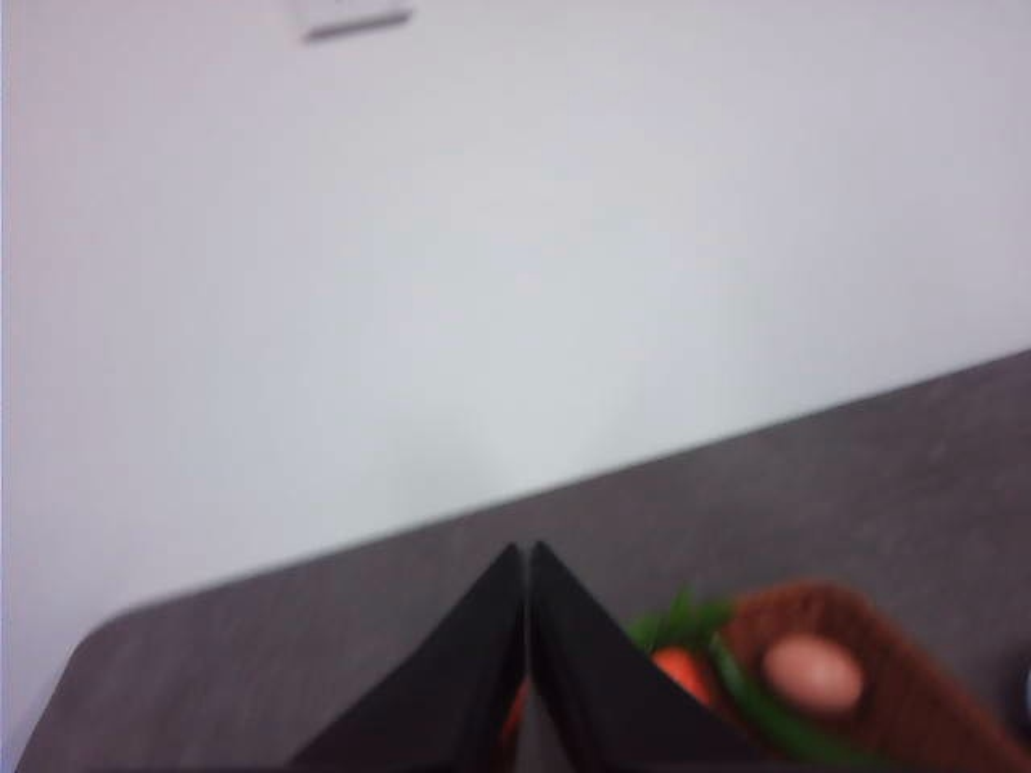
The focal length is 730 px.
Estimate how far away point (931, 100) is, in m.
0.76
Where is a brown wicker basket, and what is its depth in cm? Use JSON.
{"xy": [902, 678], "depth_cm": 43.8}
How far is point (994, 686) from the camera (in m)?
0.47
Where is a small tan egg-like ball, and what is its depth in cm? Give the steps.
Position in the image: (814, 673)
Edge pixels: (764, 674), (862, 674)
Size in pixels = 862 − 764 = 98 px
Physical size ≈ 5.8 cm
Depth = focal length × physical size ÷ size in pixels = 730 × 5.8 ÷ 98 = 43.2 cm
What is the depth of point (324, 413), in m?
0.72
